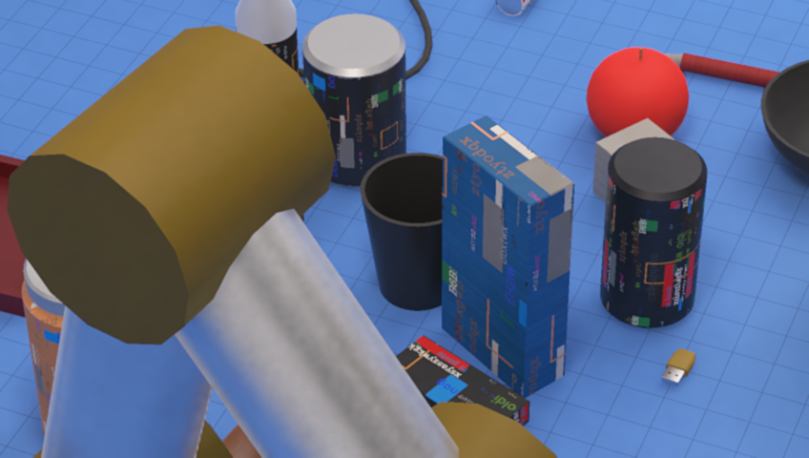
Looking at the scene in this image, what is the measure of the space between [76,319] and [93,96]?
64.8 cm

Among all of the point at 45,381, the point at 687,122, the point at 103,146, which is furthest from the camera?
the point at 687,122

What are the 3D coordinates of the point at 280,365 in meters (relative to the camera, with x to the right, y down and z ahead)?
(-0.059, 0.066, 1.134)

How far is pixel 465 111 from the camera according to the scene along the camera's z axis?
1811mm

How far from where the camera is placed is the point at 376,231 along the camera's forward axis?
5.249 ft

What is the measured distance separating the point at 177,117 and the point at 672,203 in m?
0.525

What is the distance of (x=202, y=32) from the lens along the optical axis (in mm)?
1161

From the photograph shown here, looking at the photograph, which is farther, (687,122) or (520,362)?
(687,122)

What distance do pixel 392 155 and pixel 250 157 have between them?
617 millimetres

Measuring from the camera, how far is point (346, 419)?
114.3 centimetres

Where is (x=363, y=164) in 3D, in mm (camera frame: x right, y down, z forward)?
(-30, -47, 1724)

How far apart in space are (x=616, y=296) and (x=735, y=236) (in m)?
0.130

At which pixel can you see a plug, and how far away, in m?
(678, 366), 1.588 m

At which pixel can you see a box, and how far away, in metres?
(506,255), 1.515 metres

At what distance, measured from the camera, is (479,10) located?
1910 mm

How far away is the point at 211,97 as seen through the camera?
112.2 centimetres

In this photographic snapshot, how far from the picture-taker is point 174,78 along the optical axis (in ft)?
3.705

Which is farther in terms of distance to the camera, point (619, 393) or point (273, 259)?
point (619, 393)

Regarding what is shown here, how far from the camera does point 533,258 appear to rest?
1497 mm
